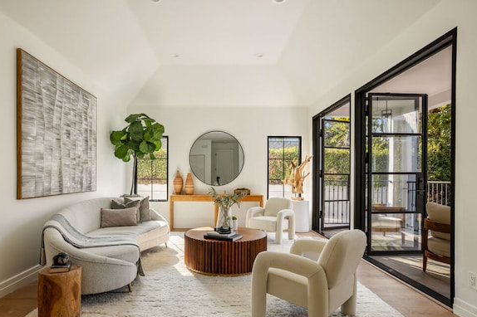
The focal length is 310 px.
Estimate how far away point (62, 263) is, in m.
2.492
